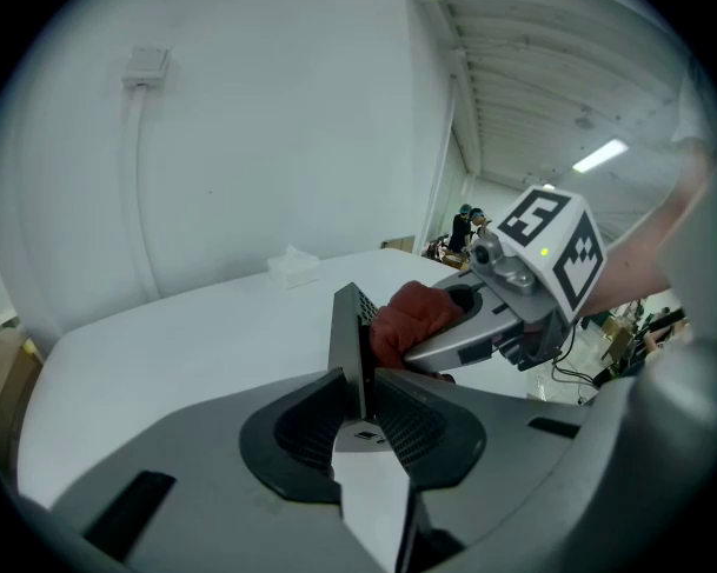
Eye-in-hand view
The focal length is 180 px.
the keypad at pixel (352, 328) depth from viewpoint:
5 in
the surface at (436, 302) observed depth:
5 in
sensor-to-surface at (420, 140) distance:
39 in
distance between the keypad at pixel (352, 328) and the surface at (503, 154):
181 in
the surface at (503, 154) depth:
97 in
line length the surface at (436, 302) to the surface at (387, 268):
18 in
